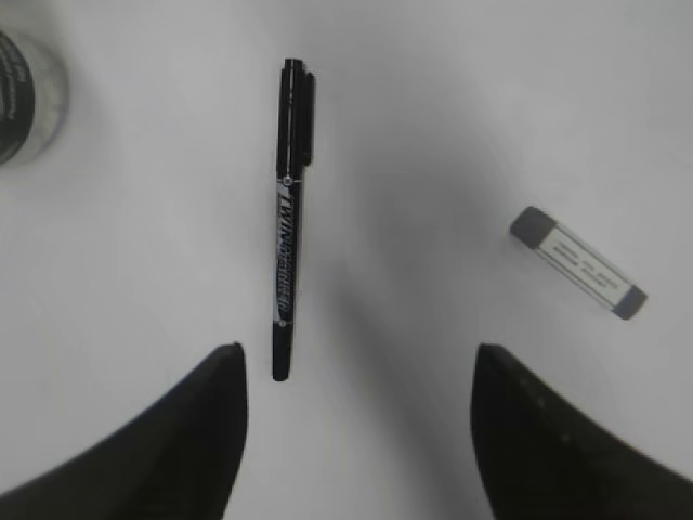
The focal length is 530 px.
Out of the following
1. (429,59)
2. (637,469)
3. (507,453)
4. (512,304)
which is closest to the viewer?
(637,469)

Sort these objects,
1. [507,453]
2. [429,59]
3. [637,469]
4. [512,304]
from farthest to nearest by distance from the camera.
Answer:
[512,304] → [429,59] → [507,453] → [637,469]

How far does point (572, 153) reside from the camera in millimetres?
236

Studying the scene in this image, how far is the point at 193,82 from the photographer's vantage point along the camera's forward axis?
0.740 feet

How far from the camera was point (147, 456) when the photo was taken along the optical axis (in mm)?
75

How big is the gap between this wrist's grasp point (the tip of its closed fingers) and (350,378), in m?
0.135

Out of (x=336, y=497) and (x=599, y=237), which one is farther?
(x=336, y=497)

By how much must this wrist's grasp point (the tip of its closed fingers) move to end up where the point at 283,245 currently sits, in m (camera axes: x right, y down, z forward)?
(-0.030, -0.030, 0.110)

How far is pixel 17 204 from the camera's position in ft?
0.760

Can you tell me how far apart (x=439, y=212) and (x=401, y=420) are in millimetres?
102

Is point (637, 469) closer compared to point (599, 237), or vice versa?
point (637, 469)

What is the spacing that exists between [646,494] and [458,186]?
0.590 ft

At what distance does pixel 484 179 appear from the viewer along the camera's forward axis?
236 mm

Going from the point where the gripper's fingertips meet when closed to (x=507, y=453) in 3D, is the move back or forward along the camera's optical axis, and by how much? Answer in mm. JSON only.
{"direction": "back", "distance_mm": 24}

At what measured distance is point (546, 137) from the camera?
23.4 cm

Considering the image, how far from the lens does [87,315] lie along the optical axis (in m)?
0.241

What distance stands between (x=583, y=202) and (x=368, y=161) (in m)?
0.098

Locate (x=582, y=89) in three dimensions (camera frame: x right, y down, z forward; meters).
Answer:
(0.101, -0.065, 0.231)

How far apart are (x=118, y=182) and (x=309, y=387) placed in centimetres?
12.6

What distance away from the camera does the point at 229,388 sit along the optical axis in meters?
0.104

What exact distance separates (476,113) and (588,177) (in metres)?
0.058

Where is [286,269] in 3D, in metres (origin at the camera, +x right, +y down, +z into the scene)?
(-0.026, 0.012, 0.232)

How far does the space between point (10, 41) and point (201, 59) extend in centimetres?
6.8

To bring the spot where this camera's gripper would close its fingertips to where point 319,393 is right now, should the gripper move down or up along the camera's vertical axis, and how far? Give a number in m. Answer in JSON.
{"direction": "down", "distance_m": 0.040}

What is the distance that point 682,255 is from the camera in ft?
0.806

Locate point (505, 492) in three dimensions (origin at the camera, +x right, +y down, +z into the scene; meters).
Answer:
(0.029, 0.046, 0.099)

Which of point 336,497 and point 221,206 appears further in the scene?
point 336,497
